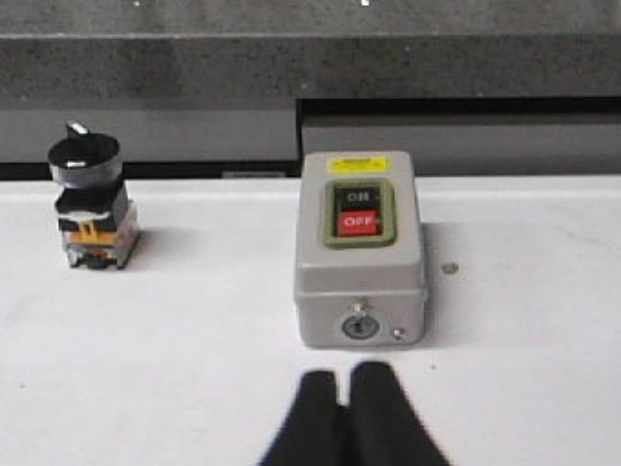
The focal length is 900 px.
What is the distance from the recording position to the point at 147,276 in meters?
0.469

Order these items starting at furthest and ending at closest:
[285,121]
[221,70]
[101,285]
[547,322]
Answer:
[285,121]
[221,70]
[101,285]
[547,322]

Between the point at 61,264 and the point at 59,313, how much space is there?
0.138 ft

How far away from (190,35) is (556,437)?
0.281m

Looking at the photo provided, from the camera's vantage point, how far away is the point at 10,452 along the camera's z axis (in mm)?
377

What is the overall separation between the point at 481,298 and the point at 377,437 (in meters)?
0.356

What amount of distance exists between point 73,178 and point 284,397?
0.150m

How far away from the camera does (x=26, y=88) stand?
1.676 ft

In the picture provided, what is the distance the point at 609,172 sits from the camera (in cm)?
54.3

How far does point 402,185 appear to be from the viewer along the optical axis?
1.427 ft

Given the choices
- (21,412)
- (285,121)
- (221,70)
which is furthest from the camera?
(285,121)

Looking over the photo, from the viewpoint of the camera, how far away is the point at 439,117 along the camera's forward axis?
1.765ft

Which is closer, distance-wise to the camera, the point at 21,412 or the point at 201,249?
the point at 21,412

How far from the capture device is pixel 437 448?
90 millimetres

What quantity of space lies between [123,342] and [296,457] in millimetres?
352

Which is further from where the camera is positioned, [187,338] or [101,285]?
[101,285]

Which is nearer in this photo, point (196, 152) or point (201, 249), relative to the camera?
point (201, 249)

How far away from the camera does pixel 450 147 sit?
0.536 m

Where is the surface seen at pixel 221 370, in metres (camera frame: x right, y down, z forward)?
(-0.040, 0.061, 0.410)

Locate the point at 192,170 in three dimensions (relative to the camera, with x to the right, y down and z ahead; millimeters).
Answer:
(-73, -39, 558)

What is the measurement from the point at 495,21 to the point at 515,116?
0.067 meters

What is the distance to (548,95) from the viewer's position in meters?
0.492

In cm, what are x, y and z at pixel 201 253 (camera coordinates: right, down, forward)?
(-5.8, 1.1, 48.5)
